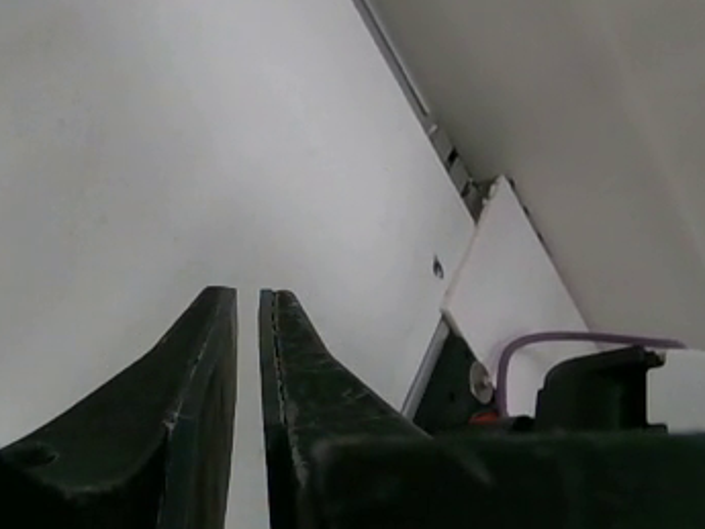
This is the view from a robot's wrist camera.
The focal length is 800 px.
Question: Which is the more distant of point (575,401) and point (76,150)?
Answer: point (575,401)

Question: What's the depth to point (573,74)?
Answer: 63.8 cm

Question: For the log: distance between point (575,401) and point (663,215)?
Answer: 31.8 cm

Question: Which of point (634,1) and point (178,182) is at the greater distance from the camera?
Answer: point (634,1)

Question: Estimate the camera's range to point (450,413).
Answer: 52.9 cm

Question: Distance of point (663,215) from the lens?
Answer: 68.7 cm

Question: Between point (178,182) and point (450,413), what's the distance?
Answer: 24.8 cm

